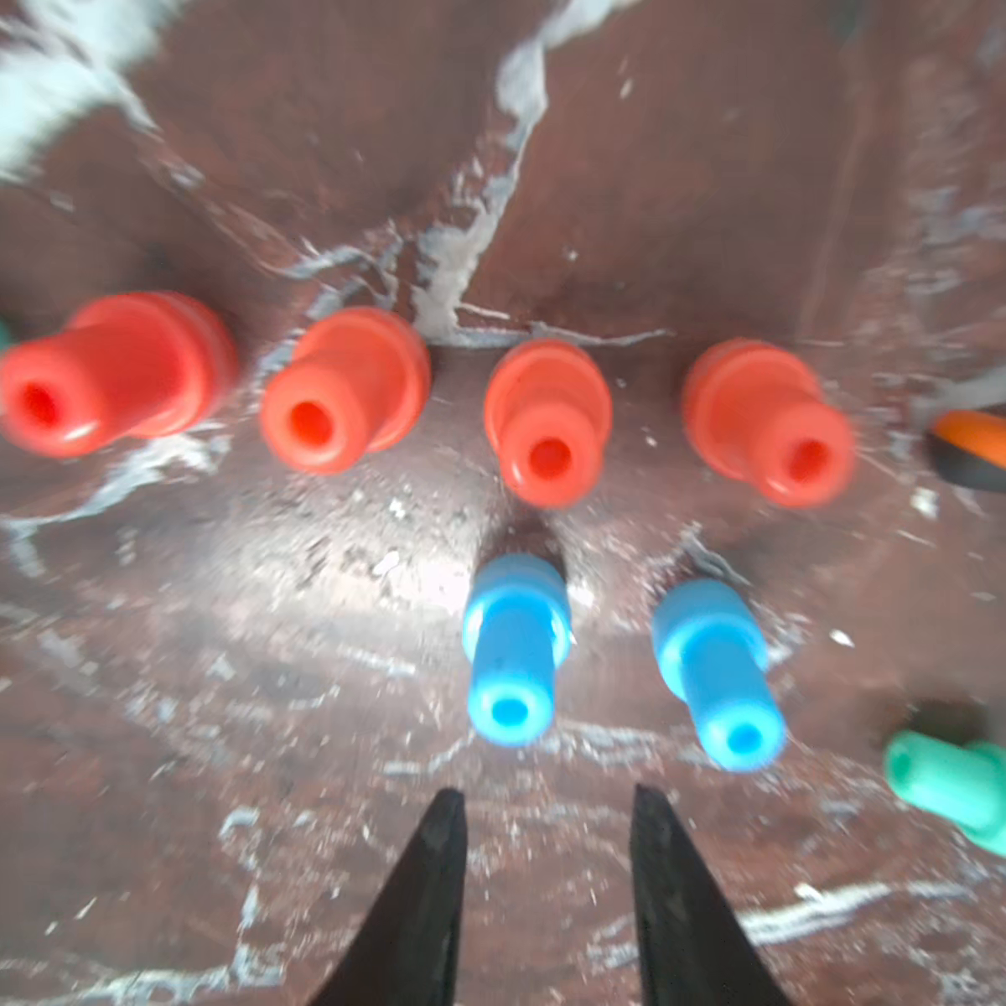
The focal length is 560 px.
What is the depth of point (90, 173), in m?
0.11
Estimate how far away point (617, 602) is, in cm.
15.0
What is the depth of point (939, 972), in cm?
21.5
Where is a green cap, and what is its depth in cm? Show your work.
Location: (976, 784)
Opposite edges: (954, 824), (1000, 747)
Span in pixels = √((1000 - 954)² + (824 - 747)²) = 90 px
Real span ≈ 2.4 cm
Depth = focal length × real span / span in pixels = 560 × 2.4 / 90 = 14.9 cm
